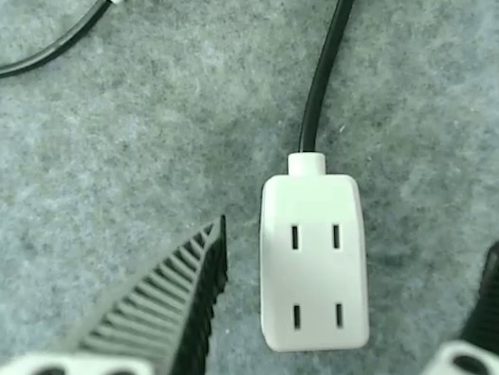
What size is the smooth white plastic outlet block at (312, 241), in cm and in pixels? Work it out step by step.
Actual span ≈ 5.0 cm
Opposite edges: (311, 153), (315, 349)
Apparent span = √((315 − 311)² + (349 − 153)²) = 196 px
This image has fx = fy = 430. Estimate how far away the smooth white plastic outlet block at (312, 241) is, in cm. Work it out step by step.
Depth = focal length × actual span ÷ apparent span = 430 × 5.0 ÷ 196 = 11.0 cm
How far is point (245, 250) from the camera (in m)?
0.136
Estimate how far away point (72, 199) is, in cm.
13.3
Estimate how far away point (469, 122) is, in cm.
13.2
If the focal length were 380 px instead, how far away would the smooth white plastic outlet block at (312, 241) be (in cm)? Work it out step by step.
Depth = focal length × actual span ÷ apparent span = 380 × 5.0 ÷ 196 = 9.7 cm
